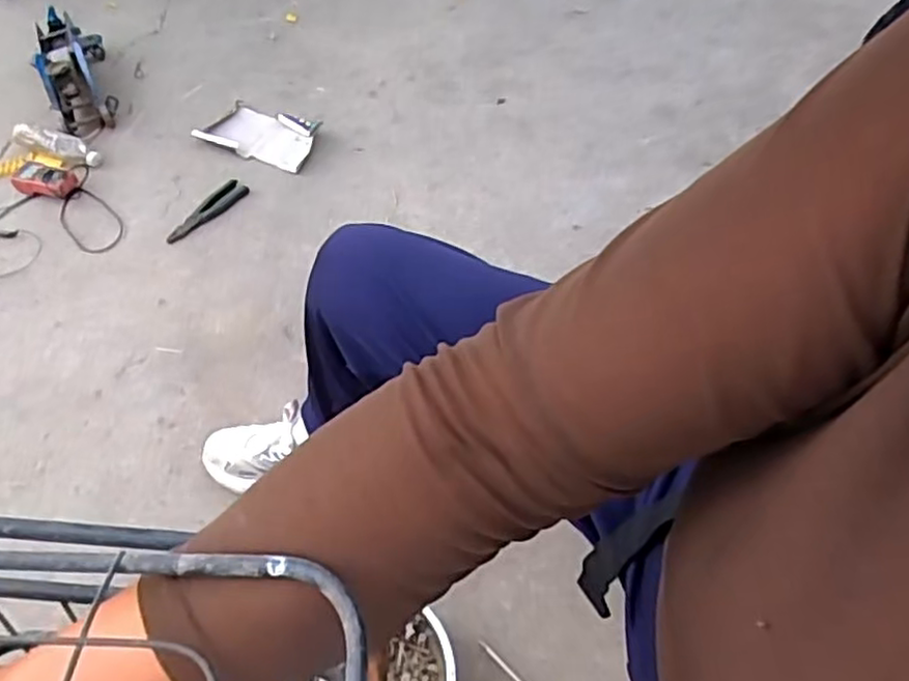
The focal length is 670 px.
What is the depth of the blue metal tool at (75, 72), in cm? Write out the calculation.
Edges: (51, 6), (90, 134)
Actual span across the line of sight ≈ 30.5 cm
Span in pixels = √((90 - 51)² + (134 - 6)²) = 134 px
Distance from the camera = focal length · actual span / span in pixels = 670 · 30.5 / 134 = 152.5 cm
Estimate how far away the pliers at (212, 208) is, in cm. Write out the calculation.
Edges: (166, 243), (242, 183)
Actual span across the line of sight ≈ 18.8 cm
Span in pixels = √((242 - 166)² + (243 - 183)²) = 97 px
Distance from the camera = focal length · actual span / span in pixels = 670 · 18.8 / 97 = 129.9 cm
